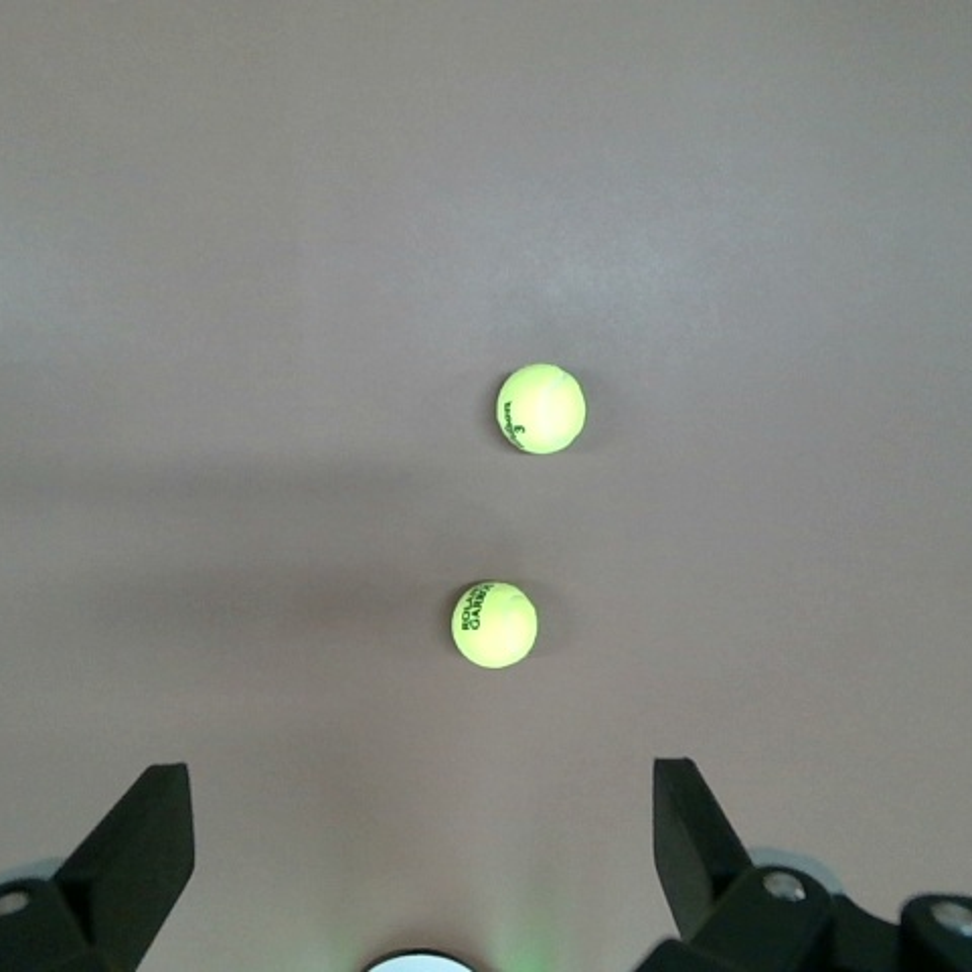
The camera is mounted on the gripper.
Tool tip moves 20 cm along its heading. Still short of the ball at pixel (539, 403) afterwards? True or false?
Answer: True.
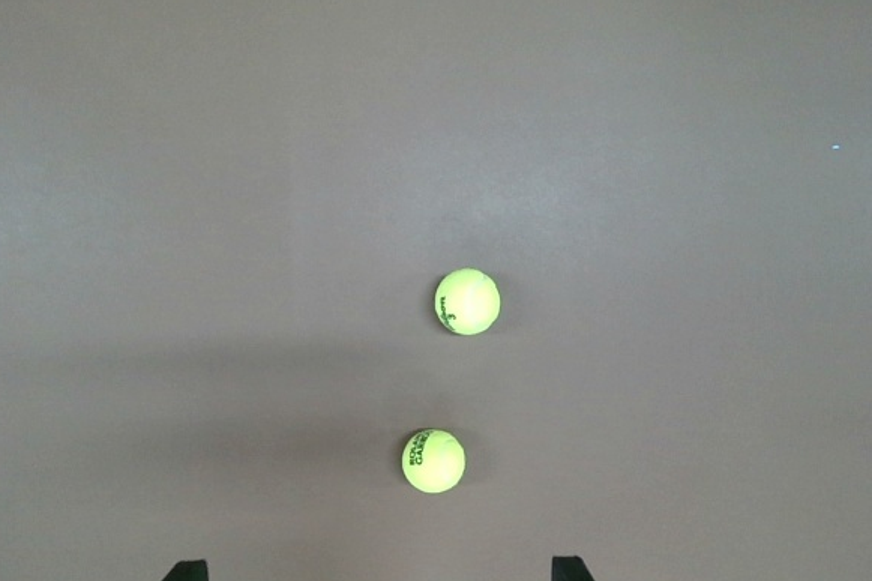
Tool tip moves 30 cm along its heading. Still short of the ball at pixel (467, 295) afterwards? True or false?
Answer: True.
